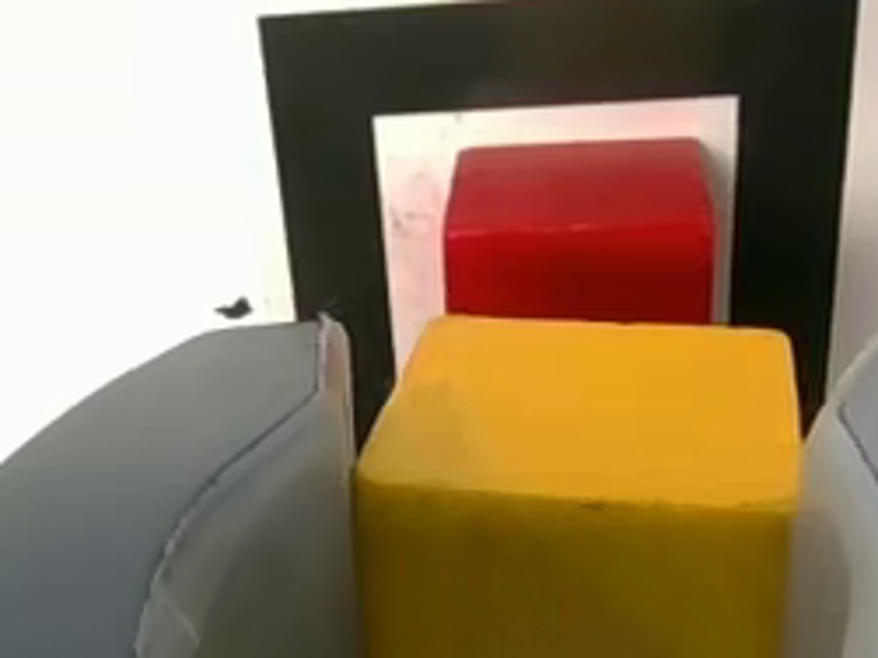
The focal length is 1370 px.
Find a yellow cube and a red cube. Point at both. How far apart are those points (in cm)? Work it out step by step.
Yellow cube: at (578, 488), depth ≈ 11.6 cm
Red cube: at (578, 232), depth ≈ 20.4 cm
Gap across the image ≈ 3.9 cm
Depth gap = 20.4 - 11.6 = 8.8 cm
Distance = √(gap across the image² + depth gap²) = √(3.9² + 8.8²) = 9.6 cm
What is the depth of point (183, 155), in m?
0.244
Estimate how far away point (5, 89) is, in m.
0.242
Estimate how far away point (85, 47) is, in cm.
23.7
